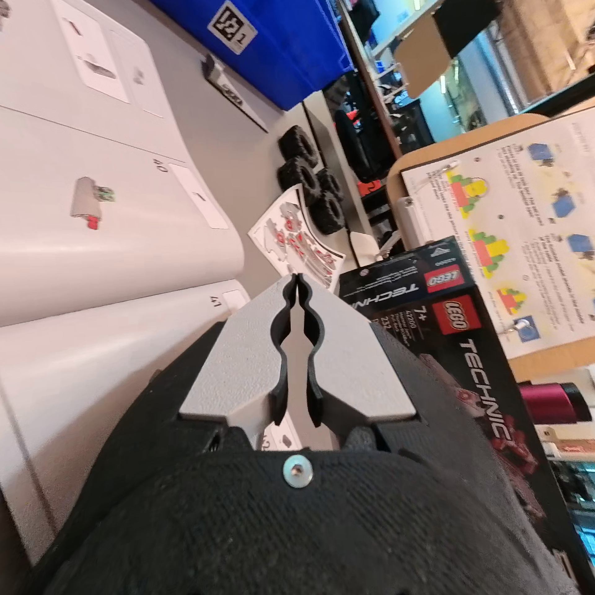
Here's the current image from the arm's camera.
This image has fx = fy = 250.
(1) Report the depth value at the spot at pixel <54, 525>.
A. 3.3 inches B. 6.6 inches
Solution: A. 3.3 inches
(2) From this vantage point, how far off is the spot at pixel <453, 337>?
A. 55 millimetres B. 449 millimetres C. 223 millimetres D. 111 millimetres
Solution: C. 223 millimetres
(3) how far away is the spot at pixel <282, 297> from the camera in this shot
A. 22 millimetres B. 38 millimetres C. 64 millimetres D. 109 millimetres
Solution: D. 109 millimetres
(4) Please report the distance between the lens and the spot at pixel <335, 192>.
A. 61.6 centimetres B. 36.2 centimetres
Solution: B. 36.2 centimetres
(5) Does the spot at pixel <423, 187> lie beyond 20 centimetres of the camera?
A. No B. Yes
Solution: B. Yes
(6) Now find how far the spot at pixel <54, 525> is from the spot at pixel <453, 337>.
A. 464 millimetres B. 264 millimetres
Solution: B. 264 millimetres
